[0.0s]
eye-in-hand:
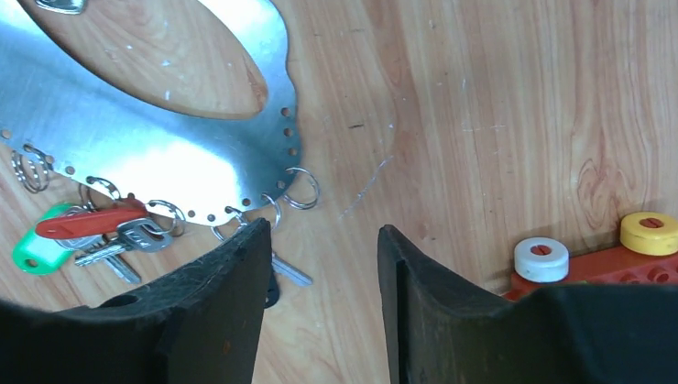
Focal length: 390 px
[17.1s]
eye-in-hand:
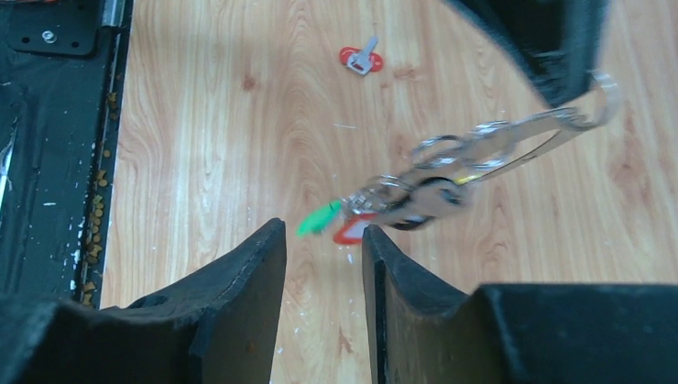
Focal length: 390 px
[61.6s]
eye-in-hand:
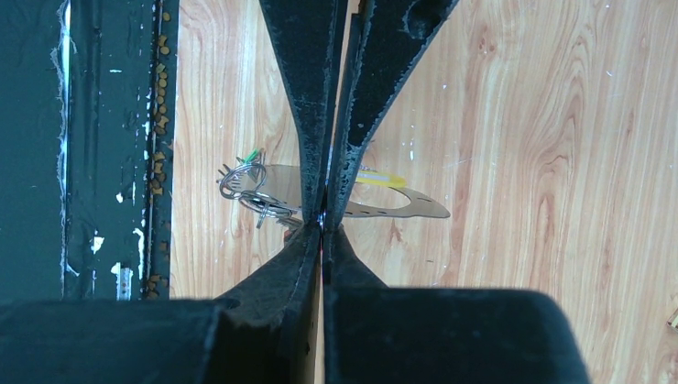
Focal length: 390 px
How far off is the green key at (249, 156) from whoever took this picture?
34.4 centimeters
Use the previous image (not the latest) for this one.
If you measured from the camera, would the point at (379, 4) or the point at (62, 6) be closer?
the point at (62, 6)
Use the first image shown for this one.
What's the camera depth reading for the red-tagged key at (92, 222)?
18.6 centimeters
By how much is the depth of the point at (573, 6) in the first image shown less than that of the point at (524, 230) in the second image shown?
23.2 centimeters
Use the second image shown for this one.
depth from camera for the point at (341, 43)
42.1 centimeters
